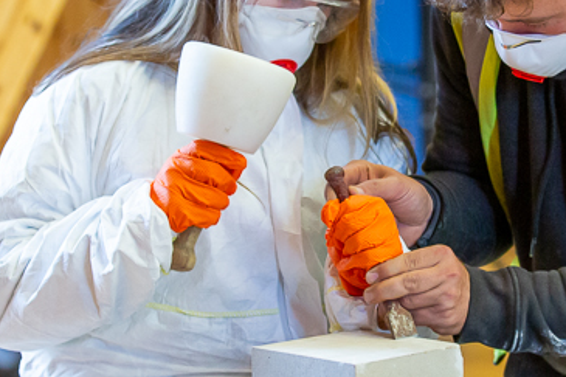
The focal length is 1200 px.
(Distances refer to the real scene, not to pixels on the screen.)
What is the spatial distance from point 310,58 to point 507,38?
0.38 m

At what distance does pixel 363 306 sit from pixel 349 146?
354mm

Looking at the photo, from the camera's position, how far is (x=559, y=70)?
1456mm

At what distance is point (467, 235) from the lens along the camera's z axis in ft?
5.41

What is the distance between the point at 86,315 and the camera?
143 cm

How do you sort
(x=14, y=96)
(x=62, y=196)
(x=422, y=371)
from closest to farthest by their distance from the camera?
1. (x=422, y=371)
2. (x=62, y=196)
3. (x=14, y=96)

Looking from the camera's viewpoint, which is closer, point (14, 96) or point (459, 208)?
point (459, 208)

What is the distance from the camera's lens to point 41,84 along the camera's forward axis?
162 cm

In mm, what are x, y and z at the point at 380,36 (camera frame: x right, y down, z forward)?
(411, -641, 5020)

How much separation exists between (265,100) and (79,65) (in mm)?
367

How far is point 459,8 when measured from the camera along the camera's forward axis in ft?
4.59

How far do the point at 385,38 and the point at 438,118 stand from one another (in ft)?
11.2

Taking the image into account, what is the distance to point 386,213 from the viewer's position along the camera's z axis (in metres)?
1.41

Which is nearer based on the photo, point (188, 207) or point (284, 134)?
point (188, 207)

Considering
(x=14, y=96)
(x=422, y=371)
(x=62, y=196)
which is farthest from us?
(x=14, y=96)

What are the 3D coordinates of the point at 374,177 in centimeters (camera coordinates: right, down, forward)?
(12, -1, 158)

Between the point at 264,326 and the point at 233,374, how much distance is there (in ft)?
0.24

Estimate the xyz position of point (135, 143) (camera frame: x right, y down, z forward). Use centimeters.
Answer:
(-19, -6, 157)

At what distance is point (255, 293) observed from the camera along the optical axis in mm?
1591

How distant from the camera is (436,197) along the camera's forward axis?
1614 mm

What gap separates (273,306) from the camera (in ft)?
5.26

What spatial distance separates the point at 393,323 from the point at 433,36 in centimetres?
53
